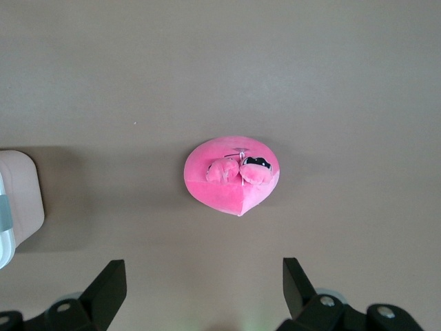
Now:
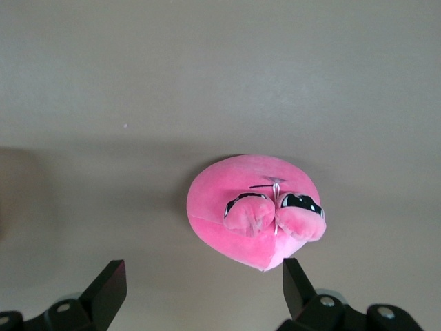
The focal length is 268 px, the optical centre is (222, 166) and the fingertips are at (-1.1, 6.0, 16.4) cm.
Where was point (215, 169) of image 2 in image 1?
[201, 147]
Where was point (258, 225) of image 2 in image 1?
[226, 175]
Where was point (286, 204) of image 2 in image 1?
[246, 163]
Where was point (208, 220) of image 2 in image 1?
[198, 181]
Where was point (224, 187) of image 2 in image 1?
[207, 158]
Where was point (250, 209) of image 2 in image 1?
[221, 166]
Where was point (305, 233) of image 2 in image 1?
[257, 179]
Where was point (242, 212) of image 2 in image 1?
[217, 168]
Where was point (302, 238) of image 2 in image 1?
[256, 183]
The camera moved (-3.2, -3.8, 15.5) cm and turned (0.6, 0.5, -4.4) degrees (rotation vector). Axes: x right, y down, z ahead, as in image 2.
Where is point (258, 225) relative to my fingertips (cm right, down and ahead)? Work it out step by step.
Same point in image 1: (226, 175)
Lens distortion: small
Without the rotation = (226, 175) rotated by (-0.6, -0.5, 4.4) degrees = (223, 178)
Parallax in y = 178 - 225 = -47 px
Pixels from centre = 178 - 166 = 12 px
Depth = (focal length × move down - pixels from centre × move ahead) / parallax = (268 × (-3.8) - 12 × 15.5) / (-47) = (-1018.4 - 186) / (-47) = -1204.4 / (-47) = 25.6 cm
Right of the camera = (x - centre x) × depth / focal length = (258 - 222) × 25.6 / 268 = 3.4 cm
Down from the camera = (y - centre y) × depth / focal length = (225 - 166) × 25.6 / 268 = 5.6 cm
From the fingertips = (right, down, depth) - fingertips = (3.4, 5.6, 25.6) - (-1.1, 6.0, 16.4) = (4.5, -0.4, 9.2) cm
Would the fingertips close on that exact spot? no
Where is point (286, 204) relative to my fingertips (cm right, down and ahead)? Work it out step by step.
Same point in image 1: (246, 163)
Lens distortion: small
Without the rotation = (246, 163) rotated by (-0.6, -0.5, 4.4) degrees = (244, 168)
Parallax in x = 244 - 286 = -42 px
Pixels from centre = 244 - 222 = 22 px
Depth = (focal length × move right - pixels from centre × move ahead) / parallax = (268 × (-3.2) - 22 × 15.5) / (-42) = (-857.6 - 341) / (-42) = -1198.6 / (-42) = 28.5 cm
Right of the camera ≈ 7.0 cm
Down from the camera ≈ 4.1 cm
From the fingertips = (right, down, depth) - fingertips = (7.0, 4.1, 28.5) - (-1.1, 6.0, 16.4) = (8.1, -1.9, 12.1) cm
Would the fingertips close on that exact spot? no
